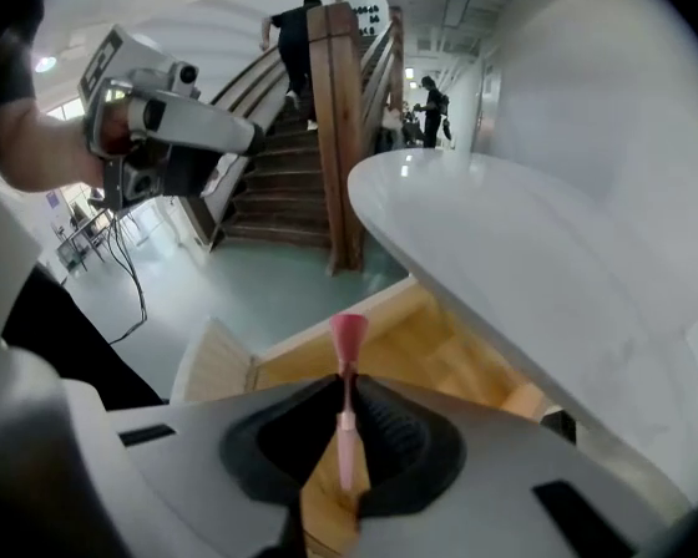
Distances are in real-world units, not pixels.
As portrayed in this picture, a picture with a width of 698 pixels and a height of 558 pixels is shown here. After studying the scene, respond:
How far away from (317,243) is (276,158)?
101.5 centimetres

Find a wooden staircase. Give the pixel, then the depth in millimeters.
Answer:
[284, 184], 1512 millimeters

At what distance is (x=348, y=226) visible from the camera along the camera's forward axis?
1.02 m

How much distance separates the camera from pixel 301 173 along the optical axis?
1403mm

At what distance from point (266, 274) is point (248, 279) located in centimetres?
13.6

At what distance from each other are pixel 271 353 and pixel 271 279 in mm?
1146

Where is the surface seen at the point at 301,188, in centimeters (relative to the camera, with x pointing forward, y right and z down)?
(150.3, -41.4, -77.9)

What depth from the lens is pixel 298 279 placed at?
4.080 ft

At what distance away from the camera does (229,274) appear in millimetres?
1295

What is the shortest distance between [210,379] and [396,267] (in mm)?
1274

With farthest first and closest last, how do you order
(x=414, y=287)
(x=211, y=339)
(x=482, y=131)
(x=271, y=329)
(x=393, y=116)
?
(x=482, y=131)
(x=393, y=116)
(x=271, y=329)
(x=414, y=287)
(x=211, y=339)

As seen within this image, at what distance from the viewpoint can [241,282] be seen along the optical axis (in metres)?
1.25

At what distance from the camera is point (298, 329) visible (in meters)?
1.03

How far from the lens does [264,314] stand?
1.09 meters

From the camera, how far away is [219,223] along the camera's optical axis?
148.0 cm

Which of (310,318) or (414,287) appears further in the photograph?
(310,318)

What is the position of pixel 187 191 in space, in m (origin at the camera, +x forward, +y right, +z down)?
(0.142, -0.159, -0.087)

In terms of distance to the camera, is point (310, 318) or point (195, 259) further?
point (195, 259)
